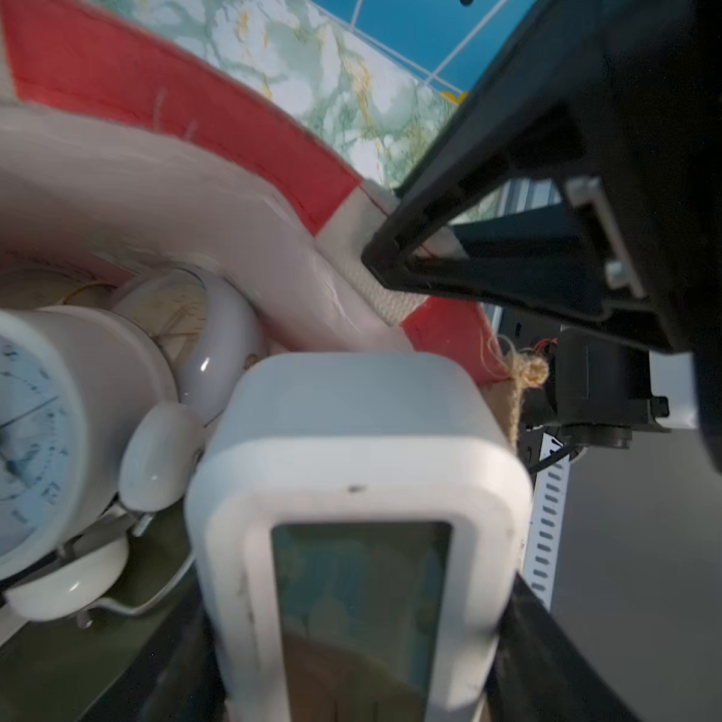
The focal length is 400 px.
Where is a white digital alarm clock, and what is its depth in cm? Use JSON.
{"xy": [361, 487], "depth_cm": 5.9}
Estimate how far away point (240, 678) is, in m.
0.076
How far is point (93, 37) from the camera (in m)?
0.103
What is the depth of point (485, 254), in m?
0.118
